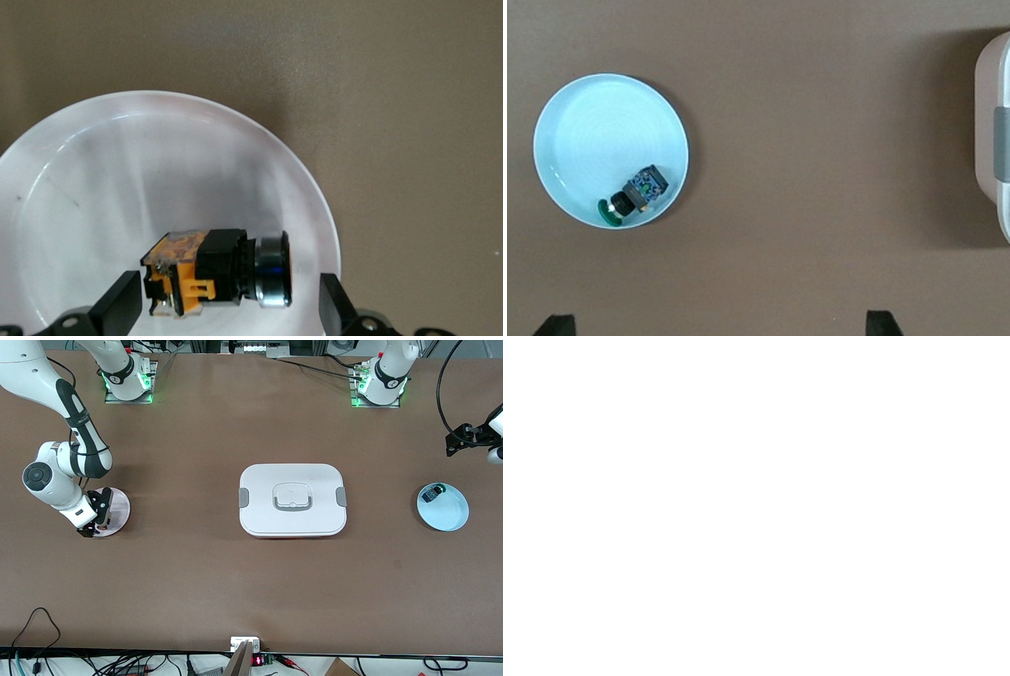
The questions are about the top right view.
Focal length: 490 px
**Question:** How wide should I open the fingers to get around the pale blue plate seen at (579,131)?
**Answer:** 18.5 cm.

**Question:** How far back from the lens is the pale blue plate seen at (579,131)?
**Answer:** 58.5 cm.

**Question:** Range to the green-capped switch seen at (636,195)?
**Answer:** 56.5 cm.

